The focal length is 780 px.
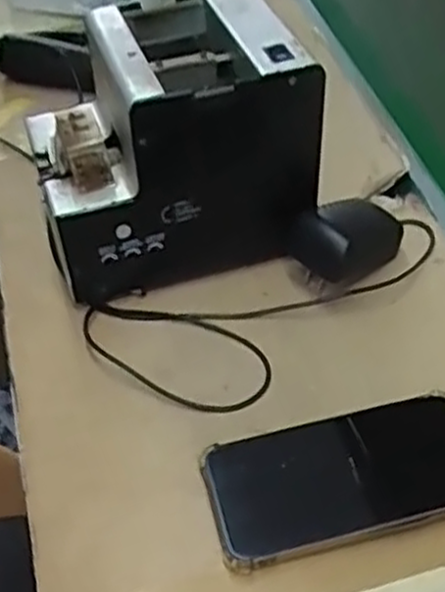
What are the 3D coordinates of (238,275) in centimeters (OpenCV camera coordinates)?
(1.2, -1.4, 58.7)

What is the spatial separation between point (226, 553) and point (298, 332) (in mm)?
173

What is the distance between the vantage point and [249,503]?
442mm

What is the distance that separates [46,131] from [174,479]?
27.5 centimetres

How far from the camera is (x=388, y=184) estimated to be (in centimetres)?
63.3

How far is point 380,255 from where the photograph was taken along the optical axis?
580 millimetres

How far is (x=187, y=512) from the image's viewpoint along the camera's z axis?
1.453 feet

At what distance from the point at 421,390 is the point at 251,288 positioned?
156mm

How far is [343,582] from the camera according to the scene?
0.41 meters

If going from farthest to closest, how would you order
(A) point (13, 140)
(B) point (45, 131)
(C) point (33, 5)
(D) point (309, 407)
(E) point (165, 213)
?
(C) point (33, 5) → (A) point (13, 140) → (B) point (45, 131) → (E) point (165, 213) → (D) point (309, 407)

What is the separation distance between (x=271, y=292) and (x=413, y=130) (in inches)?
17.33

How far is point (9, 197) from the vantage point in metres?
0.66

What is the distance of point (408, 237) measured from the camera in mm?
590

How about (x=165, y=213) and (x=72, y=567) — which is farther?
(x=165, y=213)

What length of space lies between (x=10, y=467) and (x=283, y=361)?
513 mm

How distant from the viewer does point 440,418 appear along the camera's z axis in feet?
1.56

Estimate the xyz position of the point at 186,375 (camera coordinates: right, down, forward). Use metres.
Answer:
(-0.024, 0.054, 0.518)

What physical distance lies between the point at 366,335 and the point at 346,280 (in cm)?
5.9

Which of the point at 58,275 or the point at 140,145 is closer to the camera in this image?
the point at 140,145

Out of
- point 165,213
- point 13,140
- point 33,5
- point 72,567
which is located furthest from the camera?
point 33,5

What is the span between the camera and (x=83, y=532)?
0.43 metres

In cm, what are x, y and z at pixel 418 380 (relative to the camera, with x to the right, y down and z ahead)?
(12.4, 5.4, 48.8)

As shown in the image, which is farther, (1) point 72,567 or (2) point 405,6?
(2) point 405,6
